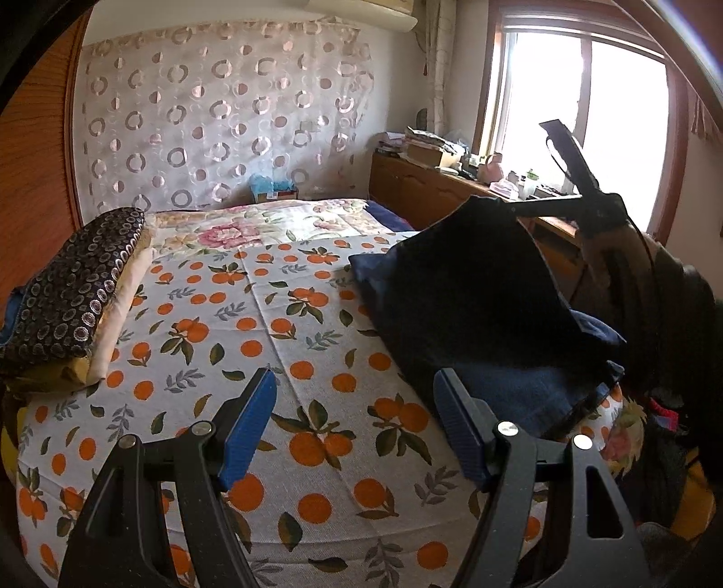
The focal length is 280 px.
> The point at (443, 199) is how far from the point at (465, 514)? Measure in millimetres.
That's roughly 1641 mm.
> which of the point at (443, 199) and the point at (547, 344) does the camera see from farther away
The farther one is the point at (443, 199).
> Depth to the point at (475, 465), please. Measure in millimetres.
Its depth is about 67 mm.
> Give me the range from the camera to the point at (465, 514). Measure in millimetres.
The camera is 133 mm from the point at (465, 514).
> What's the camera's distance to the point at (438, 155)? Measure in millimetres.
Looks like 1470 mm.
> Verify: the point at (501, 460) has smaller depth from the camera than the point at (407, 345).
yes
